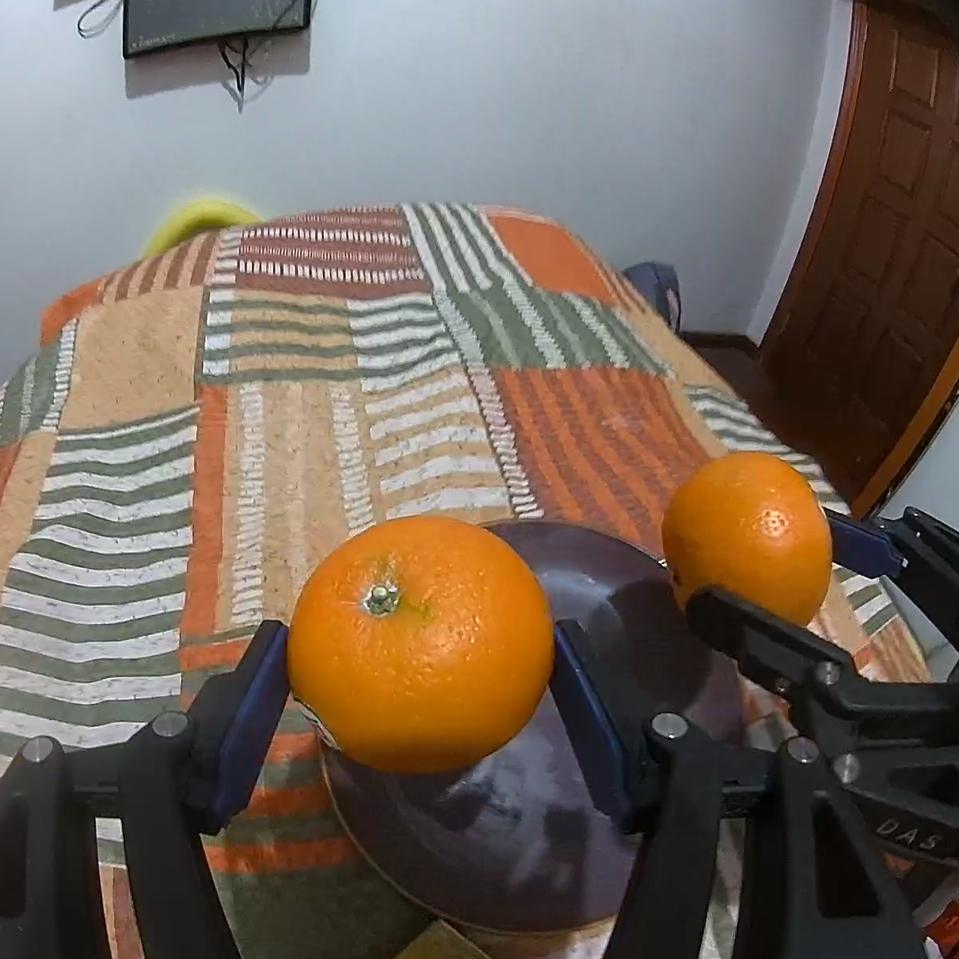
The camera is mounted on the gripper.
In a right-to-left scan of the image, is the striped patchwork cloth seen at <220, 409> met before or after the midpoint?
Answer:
after
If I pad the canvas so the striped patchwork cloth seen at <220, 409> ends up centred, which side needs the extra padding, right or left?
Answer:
left
